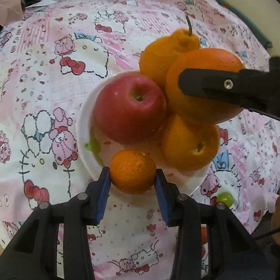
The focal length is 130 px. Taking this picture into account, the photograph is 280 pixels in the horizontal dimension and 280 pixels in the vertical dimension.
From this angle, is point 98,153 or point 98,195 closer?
point 98,195

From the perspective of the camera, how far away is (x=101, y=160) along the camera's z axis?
0.155 m

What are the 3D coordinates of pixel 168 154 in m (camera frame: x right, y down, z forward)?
(0.033, 0.017, 0.154)

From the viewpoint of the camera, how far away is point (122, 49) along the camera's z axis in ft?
0.712

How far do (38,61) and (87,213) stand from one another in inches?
10.32

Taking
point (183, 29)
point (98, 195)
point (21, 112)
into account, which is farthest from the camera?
point (21, 112)

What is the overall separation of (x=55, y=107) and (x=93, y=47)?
138 millimetres

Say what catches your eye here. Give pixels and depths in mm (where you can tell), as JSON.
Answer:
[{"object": "stem", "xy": [189, 27]}, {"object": "orange", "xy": [202, 62], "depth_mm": 74}, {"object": "pink cartoon-print cloth", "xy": [40, 90], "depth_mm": 152}, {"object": "white plate", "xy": [85, 127], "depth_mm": 149}, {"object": "red apple", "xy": [129, 108], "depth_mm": 121}, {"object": "small green fruit", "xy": [225, 198], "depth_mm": 180}]

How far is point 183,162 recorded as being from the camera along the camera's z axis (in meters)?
0.145

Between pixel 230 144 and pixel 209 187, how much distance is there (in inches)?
4.27

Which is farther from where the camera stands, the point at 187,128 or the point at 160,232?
the point at 160,232

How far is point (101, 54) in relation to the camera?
196 mm

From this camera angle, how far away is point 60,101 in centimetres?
16.1

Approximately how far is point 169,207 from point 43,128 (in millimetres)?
173

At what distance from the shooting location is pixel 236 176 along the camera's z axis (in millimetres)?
216

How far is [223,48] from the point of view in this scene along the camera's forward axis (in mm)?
347

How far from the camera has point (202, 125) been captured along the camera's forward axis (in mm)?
135

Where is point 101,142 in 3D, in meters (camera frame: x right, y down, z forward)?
(-0.049, 0.003, 0.165)
